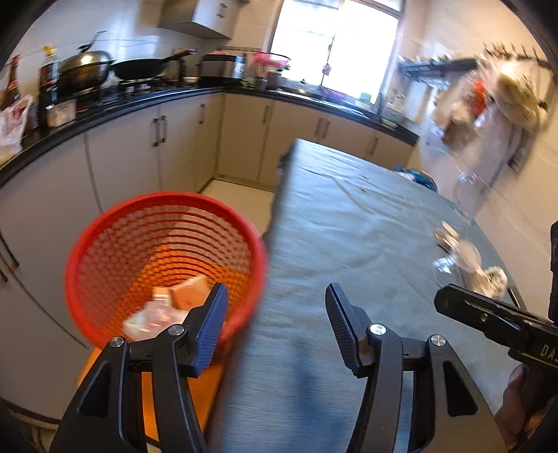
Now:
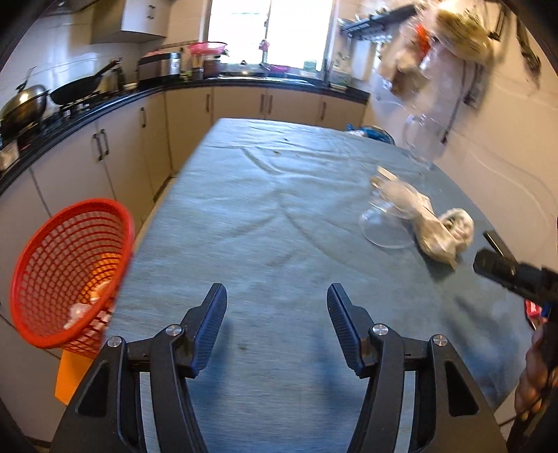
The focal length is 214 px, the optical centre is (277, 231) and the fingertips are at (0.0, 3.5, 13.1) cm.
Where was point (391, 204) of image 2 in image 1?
[460, 259]
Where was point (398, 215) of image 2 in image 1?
[463, 268]
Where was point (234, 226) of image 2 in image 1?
[353, 257]
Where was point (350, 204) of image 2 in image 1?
[424, 251]
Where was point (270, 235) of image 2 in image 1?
[380, 271]
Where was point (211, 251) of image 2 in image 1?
[342, 277]
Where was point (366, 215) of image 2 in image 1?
[436, 263]
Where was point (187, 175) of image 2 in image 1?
[295, 195]
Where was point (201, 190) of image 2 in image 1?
[313, 214]
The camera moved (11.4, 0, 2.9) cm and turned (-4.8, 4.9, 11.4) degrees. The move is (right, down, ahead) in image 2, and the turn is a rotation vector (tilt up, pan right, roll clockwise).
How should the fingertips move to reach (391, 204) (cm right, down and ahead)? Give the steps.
Match in image 1: (460, 259)
Lens distortion: too large to triangulate
Depth ≈ 20.2 cm
Right of the camera ≈ 12.0 cm
Down from the camera ≈ -2.8 cm
Offset = (right, down, depth) − fingertips = (12.0, -2.8, 20.2) − (0.0, 3.5, 13.1) = (12.0, -6.3, 7.1) cm
Between the fingers? no
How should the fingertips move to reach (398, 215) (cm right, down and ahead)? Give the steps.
Match in image 1: (463, 268)
Lens distortion: too large to triangulate
Depth ≈ 19.7 cm
Right of the camera ≈ 12.6 cm
Down from the camera ≈ -1.7 cm
Offset = (right, down, depth) − fingertips = (12.6, -1.7, 19.7) − (0.0, 3.5, 13.1) = (12.6, -5.2, 6.6) cm
Between the fingers? no
